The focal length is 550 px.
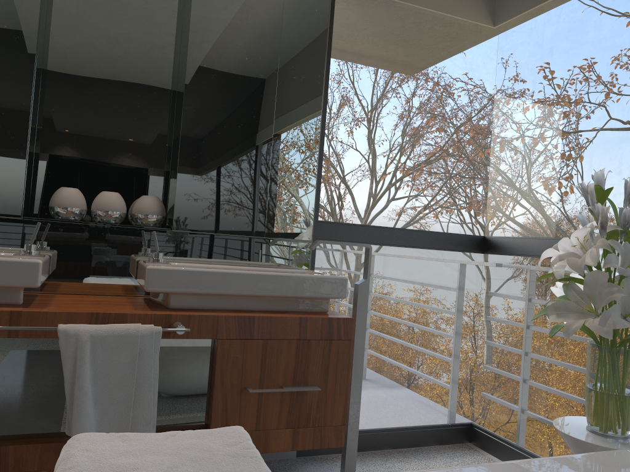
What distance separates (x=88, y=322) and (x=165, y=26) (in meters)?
1.41

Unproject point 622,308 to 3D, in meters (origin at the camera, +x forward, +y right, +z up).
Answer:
(1.54, 0.87, -0.22)

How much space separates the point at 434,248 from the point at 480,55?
3.68 metres

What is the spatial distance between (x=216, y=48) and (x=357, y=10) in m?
6.38

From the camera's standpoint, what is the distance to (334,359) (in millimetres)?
2009

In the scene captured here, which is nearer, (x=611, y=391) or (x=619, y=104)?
(x=611, y=391)

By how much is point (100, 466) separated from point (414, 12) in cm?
850

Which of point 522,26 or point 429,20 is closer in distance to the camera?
point 522,26

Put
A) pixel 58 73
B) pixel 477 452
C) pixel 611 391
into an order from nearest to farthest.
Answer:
pixel 611 391 → pixel 58 73 → pixel 477 452

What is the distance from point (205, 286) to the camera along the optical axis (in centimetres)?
189

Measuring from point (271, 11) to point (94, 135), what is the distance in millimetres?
933

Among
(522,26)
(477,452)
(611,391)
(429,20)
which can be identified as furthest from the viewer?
(429,20)

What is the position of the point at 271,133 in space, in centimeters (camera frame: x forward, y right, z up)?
(238, -19, 42)

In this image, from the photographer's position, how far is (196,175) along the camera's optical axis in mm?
2258

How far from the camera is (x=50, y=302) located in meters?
1.83

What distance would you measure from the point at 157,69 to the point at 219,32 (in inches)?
13.6

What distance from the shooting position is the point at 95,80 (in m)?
2.33

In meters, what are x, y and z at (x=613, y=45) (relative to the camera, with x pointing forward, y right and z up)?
(4.41, 2.41, 1.50)

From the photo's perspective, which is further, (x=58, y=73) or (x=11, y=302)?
(x=58, y=73)

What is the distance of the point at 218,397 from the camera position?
185 centimetres

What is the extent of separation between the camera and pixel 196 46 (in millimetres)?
2255

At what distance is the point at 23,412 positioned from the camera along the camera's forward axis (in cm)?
167

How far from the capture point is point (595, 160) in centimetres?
447
